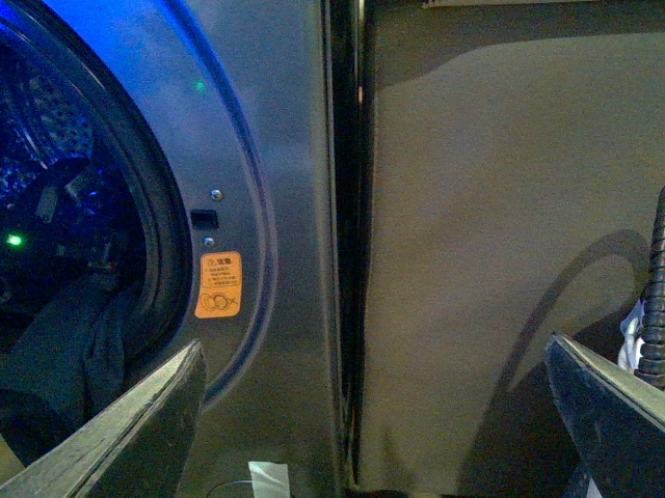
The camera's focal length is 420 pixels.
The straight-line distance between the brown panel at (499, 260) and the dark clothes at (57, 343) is 15in.
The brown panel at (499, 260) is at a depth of 12in.
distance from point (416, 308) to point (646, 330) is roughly 7in
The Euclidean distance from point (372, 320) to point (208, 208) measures 7in.
